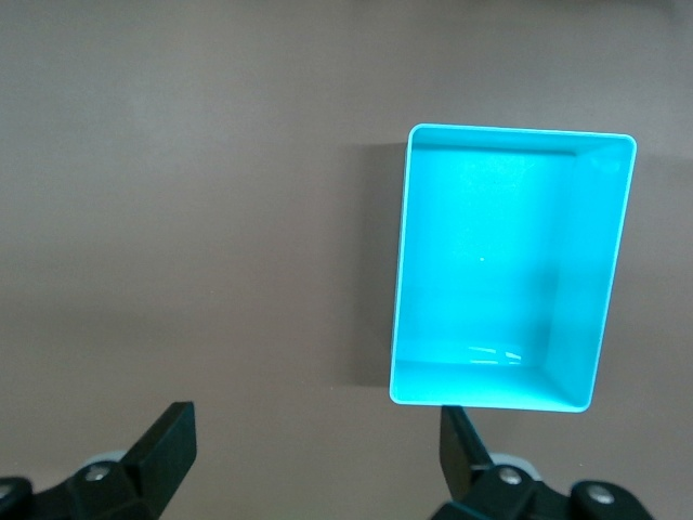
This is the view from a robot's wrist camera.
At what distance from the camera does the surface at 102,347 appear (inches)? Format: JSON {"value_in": 23.5}
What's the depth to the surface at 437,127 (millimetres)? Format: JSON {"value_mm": 450}
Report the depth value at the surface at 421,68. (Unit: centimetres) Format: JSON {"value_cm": 52.4}
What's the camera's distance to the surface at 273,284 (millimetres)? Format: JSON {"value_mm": 577}
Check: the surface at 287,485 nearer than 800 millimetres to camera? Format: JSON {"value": true}
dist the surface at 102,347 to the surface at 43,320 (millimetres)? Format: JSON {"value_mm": 90}
